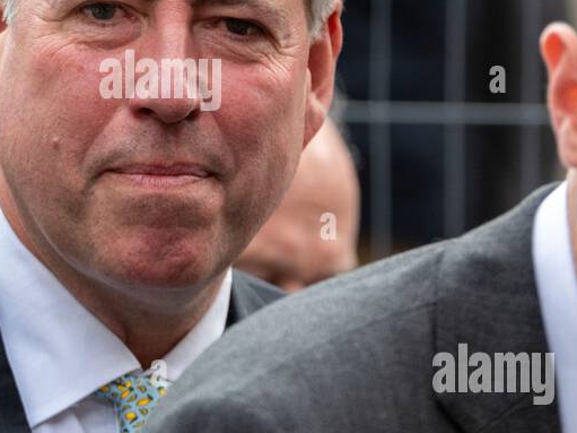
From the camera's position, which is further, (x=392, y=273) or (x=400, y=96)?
(x=400, y=96)

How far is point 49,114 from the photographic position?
2439 millimetres

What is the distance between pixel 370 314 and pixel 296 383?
0.14 m

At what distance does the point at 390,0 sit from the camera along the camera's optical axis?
4.25 metres

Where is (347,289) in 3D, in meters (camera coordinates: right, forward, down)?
(0.05, 2.20, 0.07)

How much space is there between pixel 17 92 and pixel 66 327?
0.26 metres

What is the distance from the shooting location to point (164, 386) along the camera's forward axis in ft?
8.46

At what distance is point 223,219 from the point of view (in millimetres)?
2419

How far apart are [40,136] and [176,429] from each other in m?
0.52

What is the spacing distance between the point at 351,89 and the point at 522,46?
0.34 metres

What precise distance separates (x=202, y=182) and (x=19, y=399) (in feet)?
1.07

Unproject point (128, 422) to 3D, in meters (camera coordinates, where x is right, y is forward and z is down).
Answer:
(-0.17, 2.54, 0.22)

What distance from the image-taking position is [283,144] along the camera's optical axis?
2.48 meters

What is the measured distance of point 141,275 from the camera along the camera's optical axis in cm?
244

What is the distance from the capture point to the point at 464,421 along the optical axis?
6.91ft

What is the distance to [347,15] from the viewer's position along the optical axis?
4205 millimetres

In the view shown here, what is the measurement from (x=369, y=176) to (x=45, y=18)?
76.6 inches

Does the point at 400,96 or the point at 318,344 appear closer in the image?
the point at 318,344

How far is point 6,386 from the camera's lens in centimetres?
252

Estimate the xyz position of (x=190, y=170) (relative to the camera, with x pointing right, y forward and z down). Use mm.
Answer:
(-98, 2395, -46)
